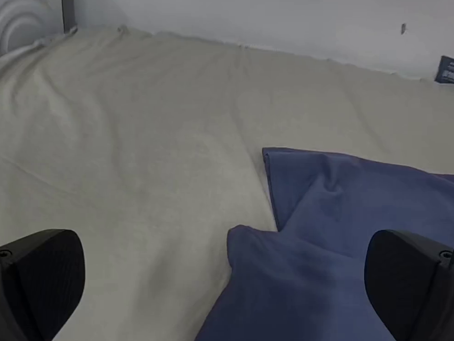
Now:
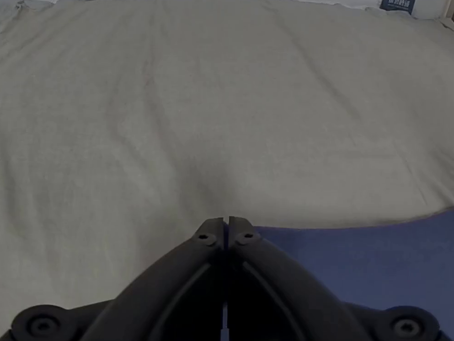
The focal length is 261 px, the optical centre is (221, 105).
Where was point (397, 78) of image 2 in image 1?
[435, 134]
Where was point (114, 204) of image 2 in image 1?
[201, 171]
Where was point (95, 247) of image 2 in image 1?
[181, 194]
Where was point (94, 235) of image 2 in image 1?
[182, 187]
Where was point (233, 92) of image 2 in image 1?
[298, 122]
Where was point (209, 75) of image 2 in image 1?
[281, 108]
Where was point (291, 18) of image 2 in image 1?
[351, 80]
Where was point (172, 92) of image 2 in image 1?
[252, 114]
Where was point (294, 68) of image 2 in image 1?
[348, 115]
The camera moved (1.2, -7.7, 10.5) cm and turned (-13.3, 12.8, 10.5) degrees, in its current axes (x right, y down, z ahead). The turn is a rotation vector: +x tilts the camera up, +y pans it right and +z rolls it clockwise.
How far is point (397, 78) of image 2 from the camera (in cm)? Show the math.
In image 1: (435, 134)
Lens distortion: too large to triangulate
Depth ≈ 44.1 cm
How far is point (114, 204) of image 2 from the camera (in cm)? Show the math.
In image 1: (201, 171)
Lens distortion: too large to triangulate
Depth ≈ 22.9 cm
